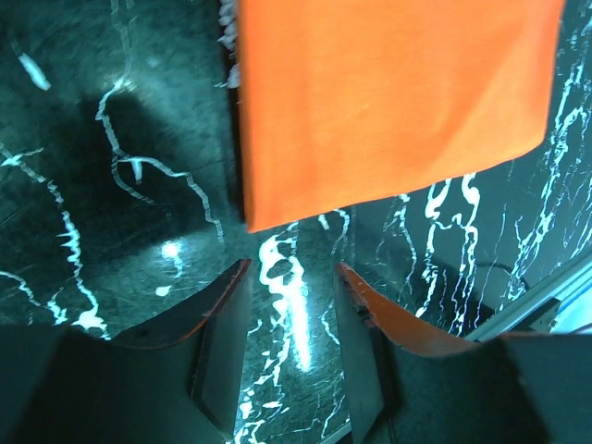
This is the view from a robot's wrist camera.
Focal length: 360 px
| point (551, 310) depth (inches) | 19 |
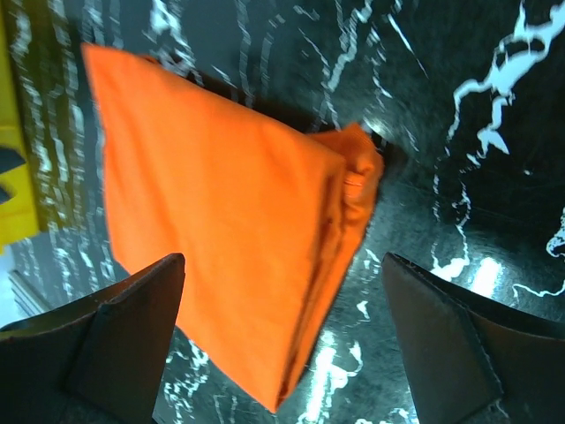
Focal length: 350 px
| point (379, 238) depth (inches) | 7 |
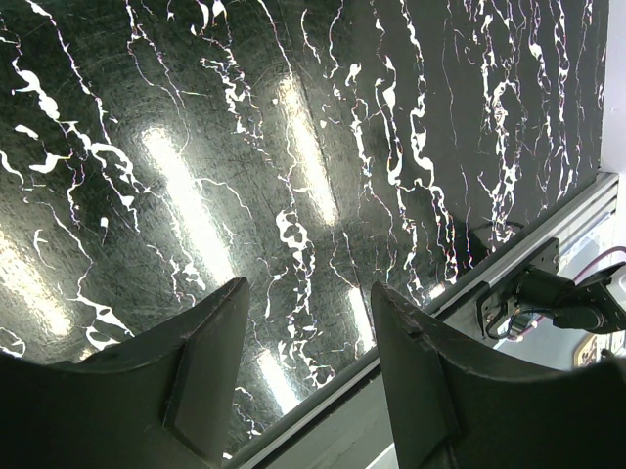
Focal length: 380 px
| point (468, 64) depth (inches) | 16 |
